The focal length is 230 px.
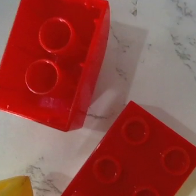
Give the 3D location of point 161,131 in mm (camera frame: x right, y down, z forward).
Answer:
(21, 11, 74)

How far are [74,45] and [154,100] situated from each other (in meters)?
0.04

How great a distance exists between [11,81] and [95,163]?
4.2cm

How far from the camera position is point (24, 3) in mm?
86

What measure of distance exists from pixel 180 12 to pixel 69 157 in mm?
80

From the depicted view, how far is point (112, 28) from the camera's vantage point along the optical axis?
0.10 meters

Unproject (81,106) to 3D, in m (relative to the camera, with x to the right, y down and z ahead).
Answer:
(-0.006, 0.003, 0.085)

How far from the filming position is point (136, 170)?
7.4 centimetres

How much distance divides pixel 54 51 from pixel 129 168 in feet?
0.16

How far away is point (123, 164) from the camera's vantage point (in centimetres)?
7.5

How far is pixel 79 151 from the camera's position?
101 mm

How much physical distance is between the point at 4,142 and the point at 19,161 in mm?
12

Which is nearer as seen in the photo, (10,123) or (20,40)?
(20,40)

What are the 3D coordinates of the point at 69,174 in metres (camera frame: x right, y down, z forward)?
(-0.012, 0.034, 0.101)

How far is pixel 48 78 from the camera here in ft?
0.28

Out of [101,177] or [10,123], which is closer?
[101,177]

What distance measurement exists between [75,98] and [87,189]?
0.03 meters

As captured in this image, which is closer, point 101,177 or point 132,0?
point 101,177

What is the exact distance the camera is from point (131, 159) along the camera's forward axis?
0.246ft

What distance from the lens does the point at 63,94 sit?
81mm

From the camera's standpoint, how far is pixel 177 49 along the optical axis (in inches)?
3.77
